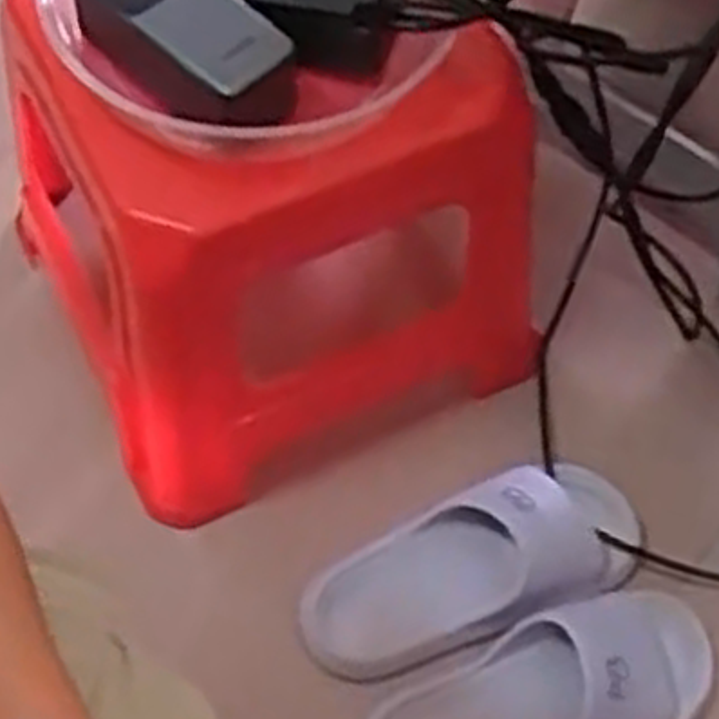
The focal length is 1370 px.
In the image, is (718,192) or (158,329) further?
(718,192)

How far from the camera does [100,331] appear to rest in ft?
2.724

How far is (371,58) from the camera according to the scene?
77.8cm

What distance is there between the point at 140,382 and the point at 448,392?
0.245 meters

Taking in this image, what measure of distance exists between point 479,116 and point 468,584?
31.0 centimetres

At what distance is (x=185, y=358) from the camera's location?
0.759 metres

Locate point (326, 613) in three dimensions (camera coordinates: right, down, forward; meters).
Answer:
(-0.021, 0.160, 0.861)

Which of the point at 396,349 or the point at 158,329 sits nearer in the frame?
the point at 158,329

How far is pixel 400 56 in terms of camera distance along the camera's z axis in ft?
2.427

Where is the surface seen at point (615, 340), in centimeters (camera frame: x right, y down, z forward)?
(19.0, -1.4, 102.5)

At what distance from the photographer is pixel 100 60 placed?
724 mm

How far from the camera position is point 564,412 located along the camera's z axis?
1.062 metres

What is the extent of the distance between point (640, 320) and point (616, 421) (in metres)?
0.083

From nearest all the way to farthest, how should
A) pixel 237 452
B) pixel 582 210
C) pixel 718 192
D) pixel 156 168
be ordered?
1. pixel 156 168
2. pixel 237 452
3. pixel 718 192
4. pixel 582 210

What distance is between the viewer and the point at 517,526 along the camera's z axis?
2.889ft

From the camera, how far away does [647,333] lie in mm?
1014

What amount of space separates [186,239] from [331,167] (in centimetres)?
9.4

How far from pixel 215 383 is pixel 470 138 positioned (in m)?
0.197

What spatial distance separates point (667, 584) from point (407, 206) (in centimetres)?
32.4

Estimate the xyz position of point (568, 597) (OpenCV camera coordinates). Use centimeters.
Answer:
(13.2, 15.1, 86.8)

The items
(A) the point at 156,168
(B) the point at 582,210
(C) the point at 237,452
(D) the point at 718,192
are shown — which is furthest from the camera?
(B) the point at 582,210

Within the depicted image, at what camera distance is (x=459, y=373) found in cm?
96.2
